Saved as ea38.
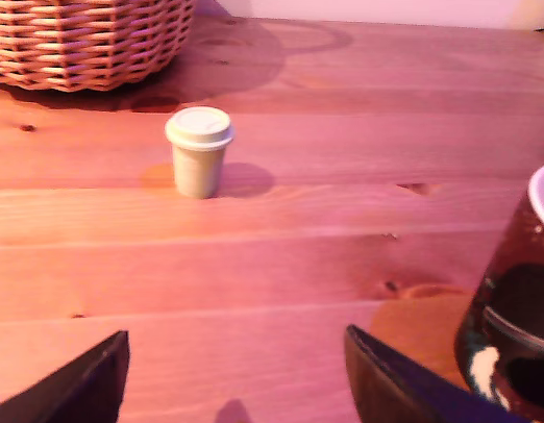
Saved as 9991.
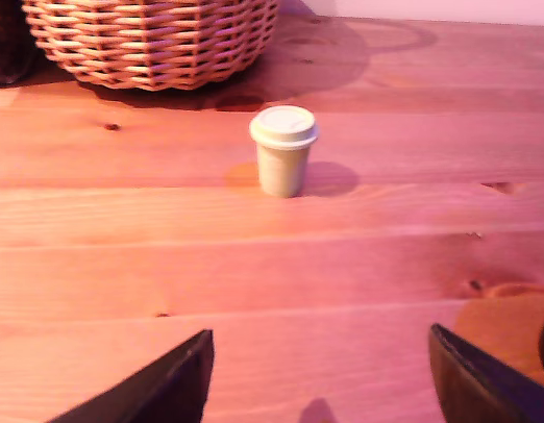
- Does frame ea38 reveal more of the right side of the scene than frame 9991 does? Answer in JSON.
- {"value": "yes"}
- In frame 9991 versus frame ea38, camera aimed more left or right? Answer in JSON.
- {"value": "left"}
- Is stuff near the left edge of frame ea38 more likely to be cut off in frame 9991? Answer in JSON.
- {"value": "no"}
